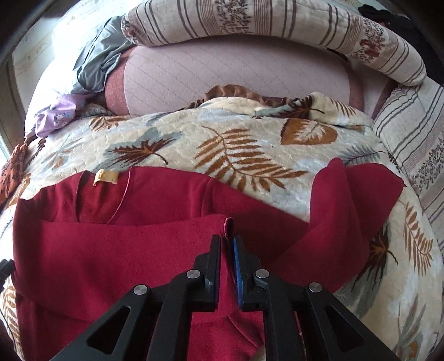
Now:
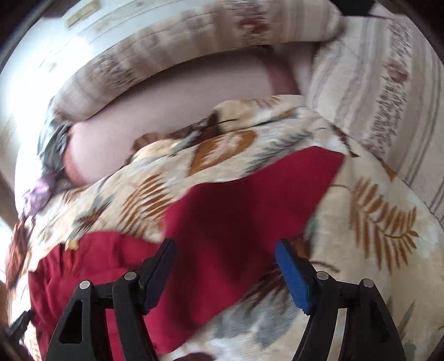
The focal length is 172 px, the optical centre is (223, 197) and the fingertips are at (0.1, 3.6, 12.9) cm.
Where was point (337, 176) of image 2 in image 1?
[400, 195]
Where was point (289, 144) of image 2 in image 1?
[364, 154]
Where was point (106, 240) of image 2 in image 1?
[182, 181]
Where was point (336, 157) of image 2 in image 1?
[399, 181]
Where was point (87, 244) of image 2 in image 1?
[140, 180]
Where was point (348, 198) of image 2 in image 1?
[404, 214]
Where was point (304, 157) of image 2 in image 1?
[381, 171]
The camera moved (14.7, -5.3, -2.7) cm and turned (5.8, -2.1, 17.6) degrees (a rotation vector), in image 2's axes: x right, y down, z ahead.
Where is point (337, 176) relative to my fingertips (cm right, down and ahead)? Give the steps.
Same point in image 1: (400, 195)
Lens distortion: too large to triangulate
Depth: about 19.7 cm
Right of the camera: about 15.7 cm
Down from the camera: about -2.9 cm
Offset = (right, down, depth) - fingertips = (15.7, -2.9, 19.7) - (0.1, 3.6, 12.9) = (15.6, -6.5, 6.8) cm
Would the fingertips close on that exact spot? no
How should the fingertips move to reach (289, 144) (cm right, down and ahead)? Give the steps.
Same point in image 1: (364, 154)
Lens distortion: too large to triangulate
Depth: about 28.9 cm
Right of the camera: about 12.3 cm
Down from the camera: about -9.8 cm
Offset = (right, down, depth) - fingertips = (12.3, -9.8, 28.9) - (0.1, 3.6, 12.9) = (12.2, -13.4, 16.0) cm
Would the fingertips close on that exact spot? no
